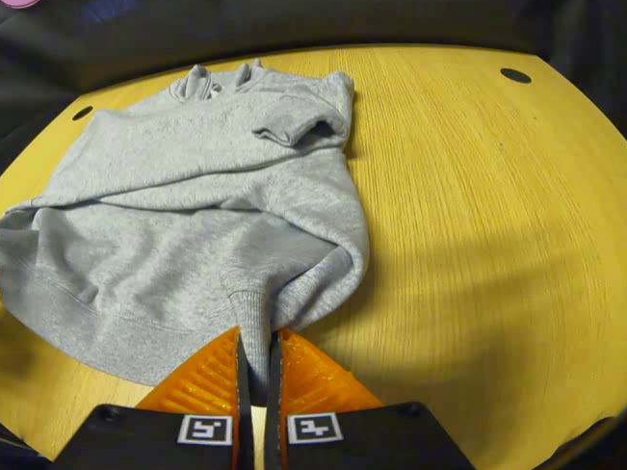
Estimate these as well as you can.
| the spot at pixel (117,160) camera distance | 0.282 m |
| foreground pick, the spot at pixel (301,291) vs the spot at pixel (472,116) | the spot at pixel (301,291) |
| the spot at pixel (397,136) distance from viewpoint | 0.302 m |
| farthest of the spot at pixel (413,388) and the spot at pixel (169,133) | the spot at pixel (169,133) |
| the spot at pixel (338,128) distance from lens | 0.263 m |
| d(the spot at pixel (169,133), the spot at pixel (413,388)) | 0.360 m |
